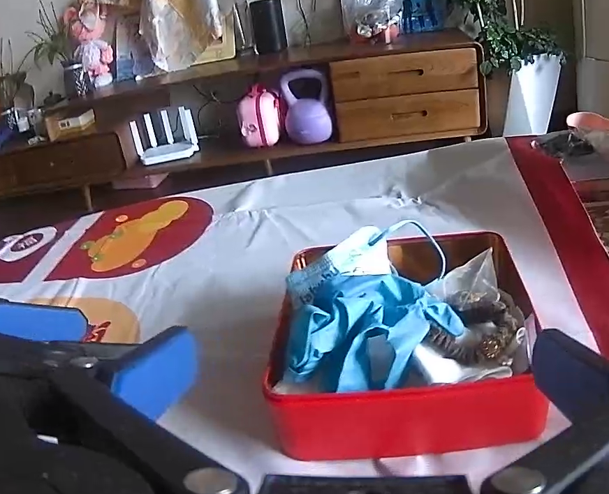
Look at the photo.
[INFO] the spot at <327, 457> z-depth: 0.325 meters.
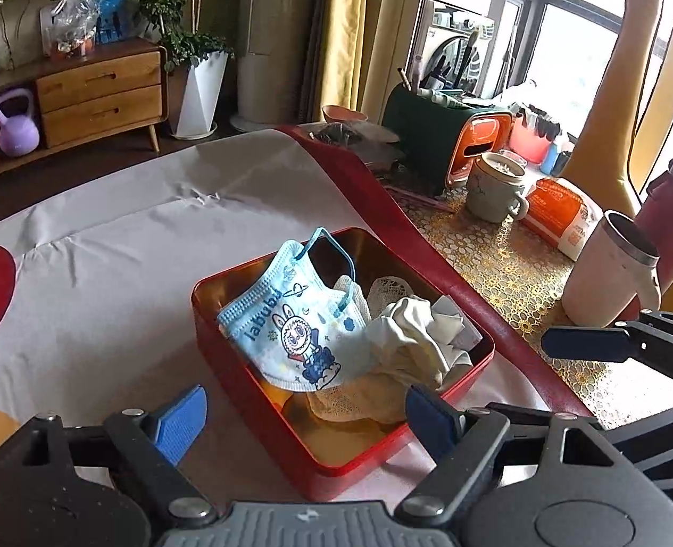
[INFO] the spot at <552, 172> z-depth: 2.333 meters.
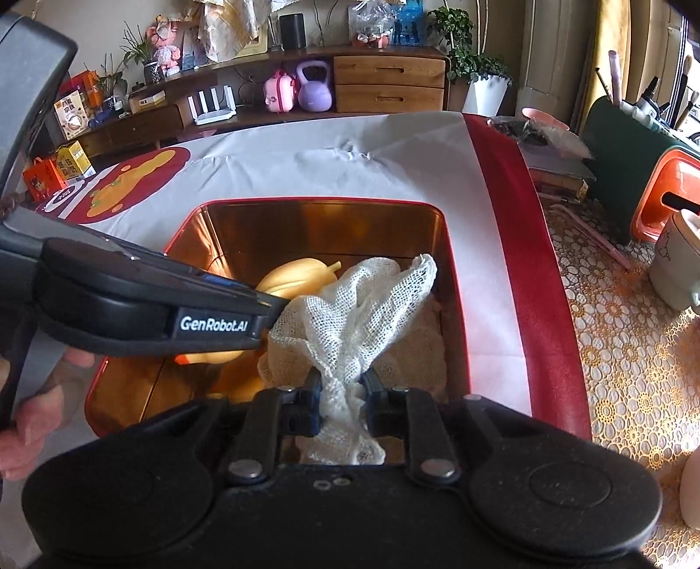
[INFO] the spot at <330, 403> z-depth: 0.116 meters.
